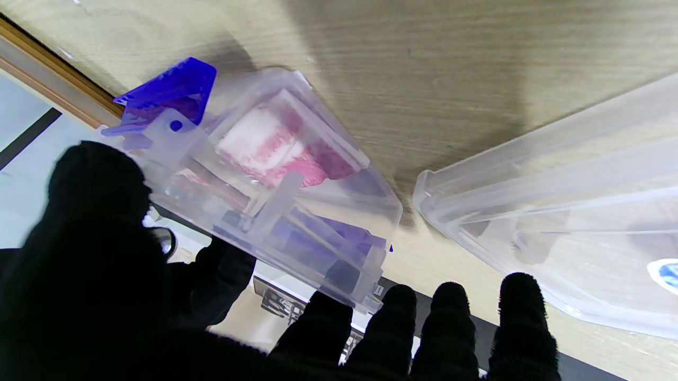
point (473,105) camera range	3.7 inches.
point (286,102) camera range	4.4 inches.
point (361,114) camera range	4.9 inches.
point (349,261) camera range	4.2 inches.
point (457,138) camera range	4.3 inches.
